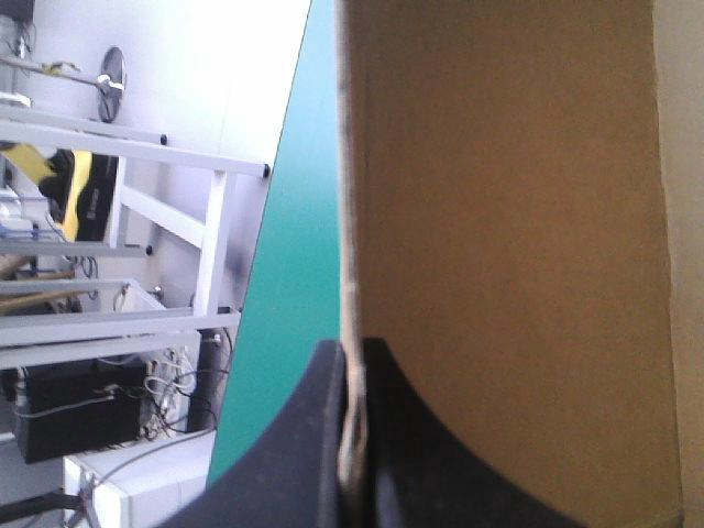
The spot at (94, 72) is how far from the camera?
371 cm
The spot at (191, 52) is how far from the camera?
262 cm
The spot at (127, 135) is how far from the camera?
288 cm
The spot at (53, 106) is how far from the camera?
460 cm
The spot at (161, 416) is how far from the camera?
211 cm
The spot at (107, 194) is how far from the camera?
309 cm
